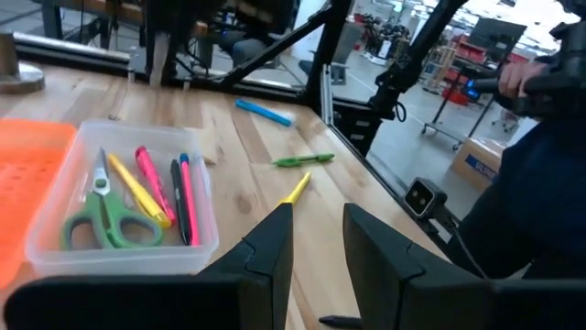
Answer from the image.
Input: If you had to nudge the yellow marker near <149, 206> out of the gripper's reach, which direction, right or left, in the camera frame would you nudge it? Answer in JSON.
Output: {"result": "left"}
Input: With x growing to the right, is centre_x minus the green-handled scissors's x less than zero? Answer in JSON.
Output: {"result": "no"}
